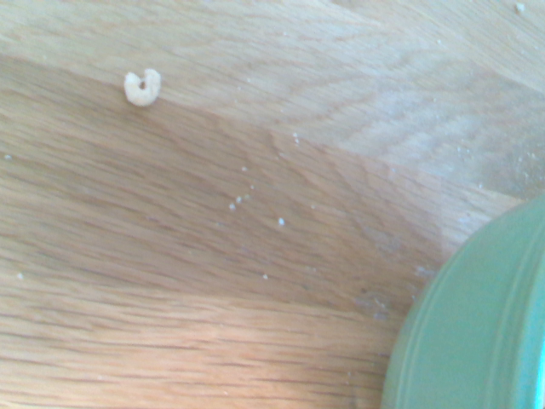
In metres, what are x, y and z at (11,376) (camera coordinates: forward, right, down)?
(0.103, -0.052, 0.035)

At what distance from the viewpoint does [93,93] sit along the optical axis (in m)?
0.122

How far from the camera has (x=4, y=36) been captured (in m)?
0.115

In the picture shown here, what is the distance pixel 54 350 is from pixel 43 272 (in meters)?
0.016

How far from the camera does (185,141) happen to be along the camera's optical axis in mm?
130

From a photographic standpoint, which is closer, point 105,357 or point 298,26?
point 105,357

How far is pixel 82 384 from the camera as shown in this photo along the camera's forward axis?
10.9 centimetres

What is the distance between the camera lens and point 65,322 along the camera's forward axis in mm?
110

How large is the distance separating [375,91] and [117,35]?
0.080 m

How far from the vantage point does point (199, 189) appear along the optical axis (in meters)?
0.130

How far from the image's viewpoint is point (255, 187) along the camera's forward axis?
138mm

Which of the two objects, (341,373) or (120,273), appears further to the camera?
(341,373)

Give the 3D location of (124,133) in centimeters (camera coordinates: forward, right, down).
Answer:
(12.3, -3.6, -1.6)

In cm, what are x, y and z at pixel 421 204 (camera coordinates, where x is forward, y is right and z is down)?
(16.6, 4.7, 0.1)

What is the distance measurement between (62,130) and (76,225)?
0.022 metres

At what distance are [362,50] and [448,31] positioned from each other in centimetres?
4.3

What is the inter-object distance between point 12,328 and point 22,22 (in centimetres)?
6.7

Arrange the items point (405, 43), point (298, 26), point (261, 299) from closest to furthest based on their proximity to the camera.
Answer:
point (261, 299) < point (298, 26) < point (405, 43)

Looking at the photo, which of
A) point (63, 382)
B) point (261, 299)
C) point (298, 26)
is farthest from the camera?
point (298, 26)

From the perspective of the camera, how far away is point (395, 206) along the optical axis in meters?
0.160

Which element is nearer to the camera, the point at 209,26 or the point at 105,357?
the point at 105,357

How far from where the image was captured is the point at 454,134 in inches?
7.05

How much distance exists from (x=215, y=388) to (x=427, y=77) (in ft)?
0.401
